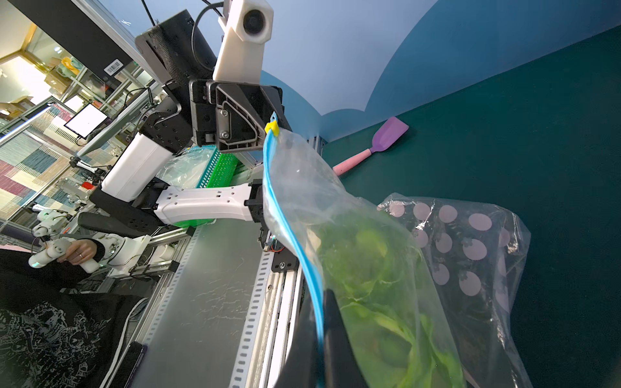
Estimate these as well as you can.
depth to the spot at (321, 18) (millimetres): 503
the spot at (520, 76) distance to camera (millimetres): 460
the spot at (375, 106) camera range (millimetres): 622
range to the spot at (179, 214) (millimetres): 420
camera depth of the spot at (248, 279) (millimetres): 542
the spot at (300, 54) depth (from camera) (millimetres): 570
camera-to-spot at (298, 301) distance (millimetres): 434
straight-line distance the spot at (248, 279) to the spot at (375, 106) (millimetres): 553
